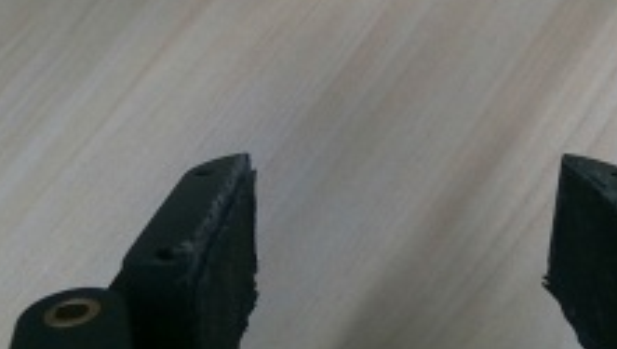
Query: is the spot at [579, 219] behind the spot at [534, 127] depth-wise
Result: No.
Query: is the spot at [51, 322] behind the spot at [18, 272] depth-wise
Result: No.
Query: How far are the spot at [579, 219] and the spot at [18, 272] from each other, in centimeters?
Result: 13.7
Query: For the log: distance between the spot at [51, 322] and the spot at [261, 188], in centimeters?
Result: 9.2
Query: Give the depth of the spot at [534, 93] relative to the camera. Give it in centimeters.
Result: 15.6
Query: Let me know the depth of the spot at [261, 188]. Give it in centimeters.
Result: 15.9
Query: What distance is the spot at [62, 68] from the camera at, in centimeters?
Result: 17.8
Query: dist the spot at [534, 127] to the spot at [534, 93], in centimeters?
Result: 1.0
